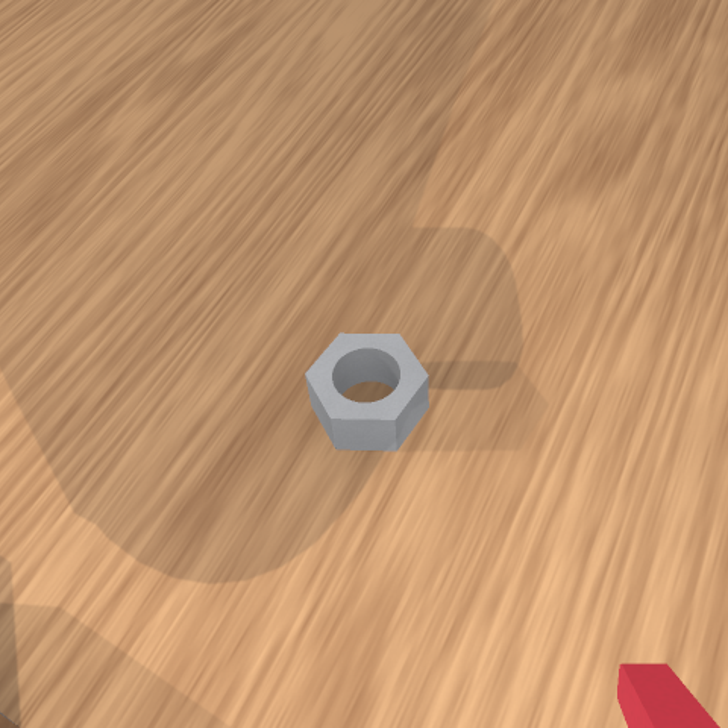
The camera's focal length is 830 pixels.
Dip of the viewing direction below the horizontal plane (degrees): 52°
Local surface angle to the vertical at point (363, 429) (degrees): 0°
